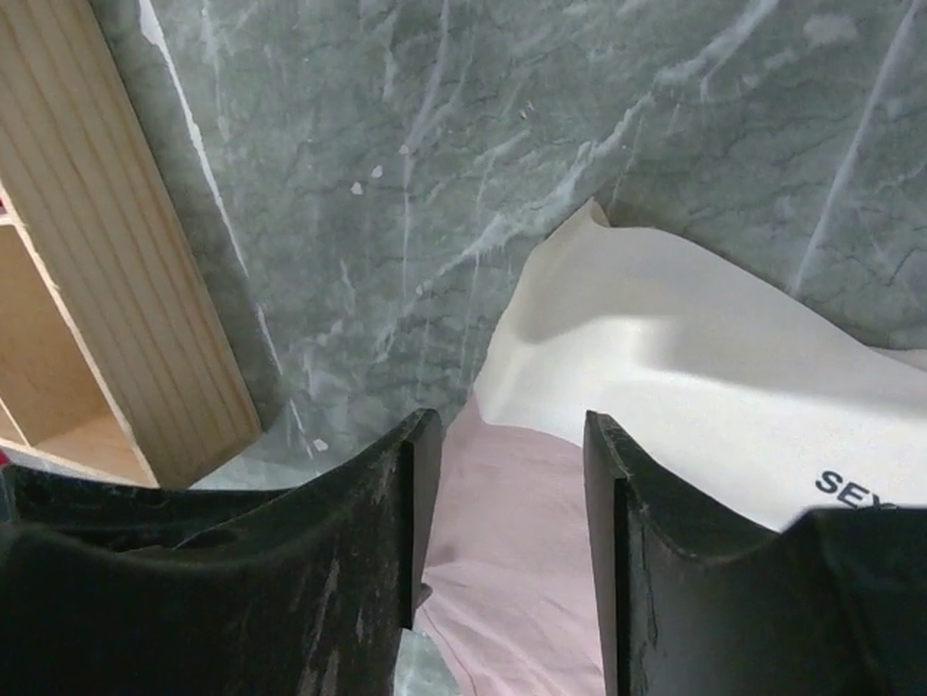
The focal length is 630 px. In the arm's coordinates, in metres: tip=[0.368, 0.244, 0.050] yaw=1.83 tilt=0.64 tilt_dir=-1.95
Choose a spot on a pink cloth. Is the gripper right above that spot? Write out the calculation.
Pink cloth: at (506, 615)
Going straight down, the gripper lands at: (575, 365)
Gap right in the image: about -0.030 m
Gap up in the image: about -0.130 m
Image right, in the arm's axes = (cos(yaw), sin(yaw)) = (cos(1.83), sin(1.83)) = (-0.256, 0.967)
Image up, in the arm's axes = (-sin(yaw), cos(yaw)) = (-0.967, -0.256)
Move = gap right * image right + gap up * image up = -0.030 * (-0.256, 0.967) + (-0.130) * (-0.967, -0.256) = (0.133, 0.004) m
Target = tip + move = (0.368, 0.244) + (0.133, 0.004) = (0.501, 0.248) m
Length of the move = sqrt(0.133^2 + 0.004^2) = 0.133 m
Lined up (within 0.02 m)? 0.133 >= 0.02, so no
